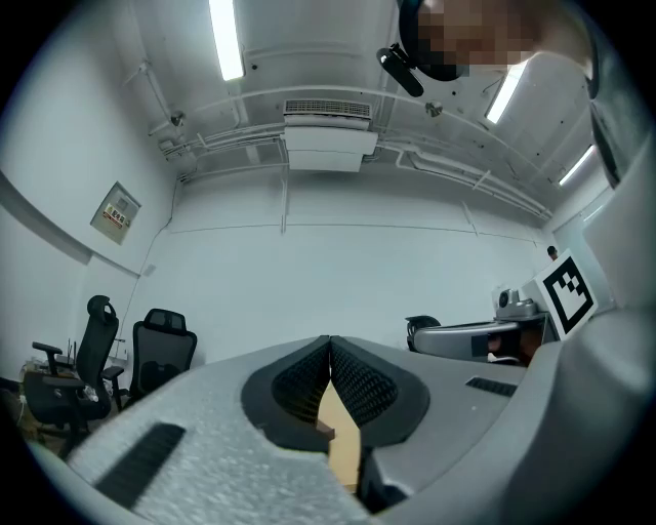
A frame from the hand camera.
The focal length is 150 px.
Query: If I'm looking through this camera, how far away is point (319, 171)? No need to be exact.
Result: 202 cm
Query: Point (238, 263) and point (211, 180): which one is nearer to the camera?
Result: point (238, 263)
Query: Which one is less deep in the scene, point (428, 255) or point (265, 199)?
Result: point (428, 255)
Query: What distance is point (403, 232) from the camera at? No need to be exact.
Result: 163 cm
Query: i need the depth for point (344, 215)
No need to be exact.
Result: 170 cm
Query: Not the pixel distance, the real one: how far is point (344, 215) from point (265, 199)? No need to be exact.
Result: 99 cm
